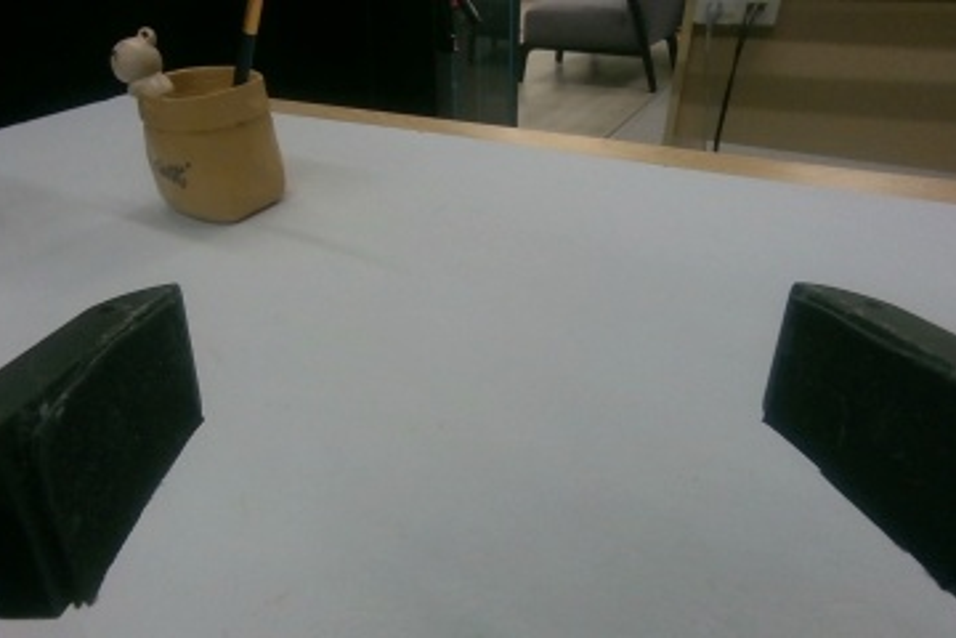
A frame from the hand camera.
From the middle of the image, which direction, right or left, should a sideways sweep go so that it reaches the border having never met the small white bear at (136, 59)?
Right.
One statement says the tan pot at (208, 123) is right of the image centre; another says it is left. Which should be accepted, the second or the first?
The second.
